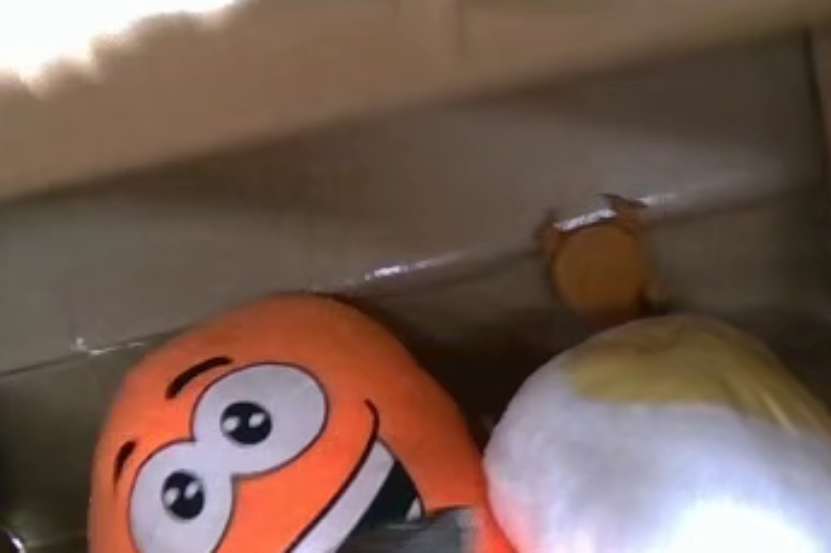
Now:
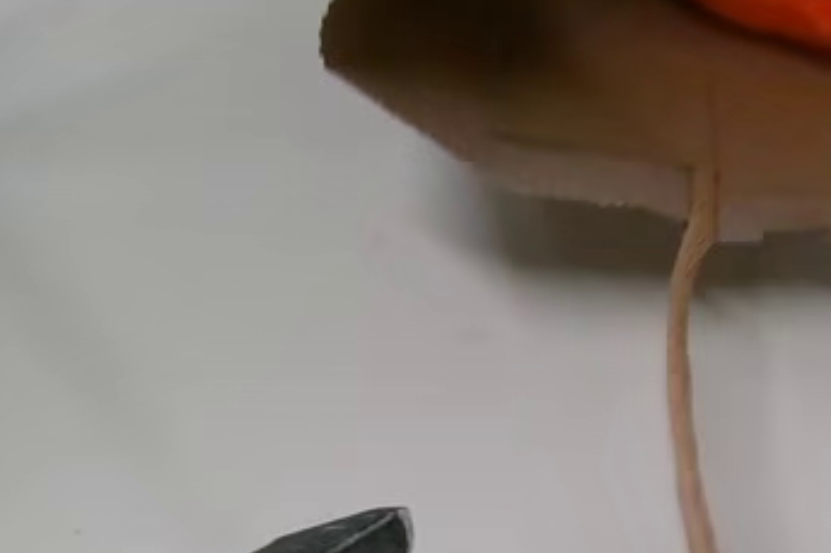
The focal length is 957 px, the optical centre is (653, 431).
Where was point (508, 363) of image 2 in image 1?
out of view
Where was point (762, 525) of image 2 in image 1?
out of view
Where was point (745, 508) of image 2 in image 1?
out of view
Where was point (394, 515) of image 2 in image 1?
on the gripper
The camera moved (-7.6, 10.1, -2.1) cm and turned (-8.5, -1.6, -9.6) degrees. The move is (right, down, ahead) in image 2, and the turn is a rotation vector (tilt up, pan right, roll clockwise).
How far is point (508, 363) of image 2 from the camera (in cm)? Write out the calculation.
Same point in image 1: out of view, so can't triangulate
Depth ≈ 17.0 cm
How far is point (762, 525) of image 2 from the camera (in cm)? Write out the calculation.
Same point in image 1: out of view, so can't triangulate
Depth ≈ 15.2 cm
